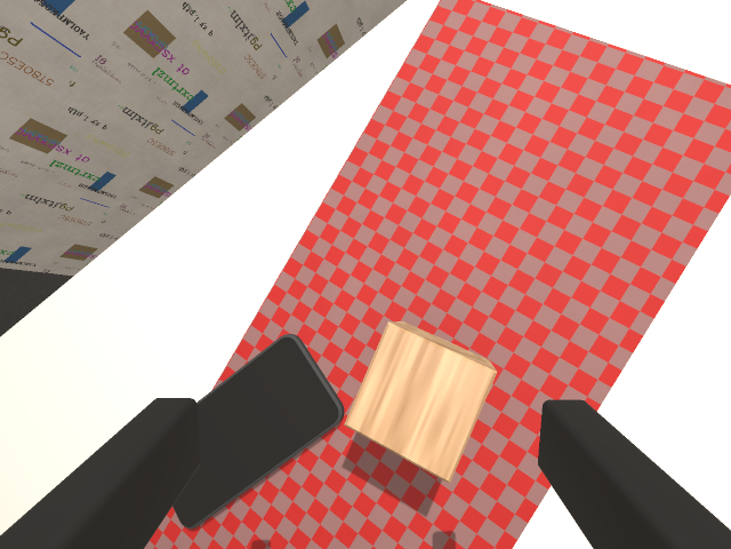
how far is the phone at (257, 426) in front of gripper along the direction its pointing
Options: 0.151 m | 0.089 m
0.151 m
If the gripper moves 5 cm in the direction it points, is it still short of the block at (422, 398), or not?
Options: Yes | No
Yes
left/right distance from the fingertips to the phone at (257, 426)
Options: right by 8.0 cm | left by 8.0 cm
left by 8.0 cm
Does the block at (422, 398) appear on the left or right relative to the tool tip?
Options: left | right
right
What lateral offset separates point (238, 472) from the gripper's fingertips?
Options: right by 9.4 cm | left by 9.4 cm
left by 9.4 cm
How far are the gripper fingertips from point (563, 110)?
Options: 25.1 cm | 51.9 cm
25.1 cm
